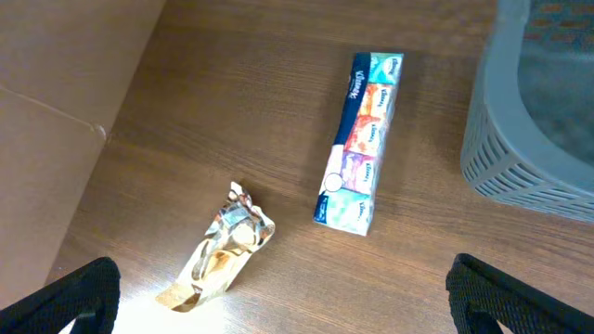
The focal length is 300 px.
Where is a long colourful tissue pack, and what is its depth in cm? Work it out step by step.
Pixel: (343, 212)
Edge pixels: (340, 229), (381, 52)
Span in the image = √((381 − 340)² + (229 − 52)²) = 182 px
True span ≈ 26.7 cm
Depth = focal length × true span / span in the image = 300 × 26.7 / 182 = 44.0 cm
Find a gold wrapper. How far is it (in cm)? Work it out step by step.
Pixel: (239, 231)
Edge pixels: (184, 311), (253, 205)
Span in the image = √((253 − 184)² + (311 − 205)²) = 126 px
True span ≈ 17.8 cm
Depth = focal length × true span / span in the image = 300 × 17.8 / 126 = 42.4 cm
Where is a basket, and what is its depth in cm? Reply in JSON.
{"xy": [526, 159], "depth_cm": 16.7}
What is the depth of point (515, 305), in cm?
6.6
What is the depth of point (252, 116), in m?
0.547
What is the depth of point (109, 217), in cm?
57.0
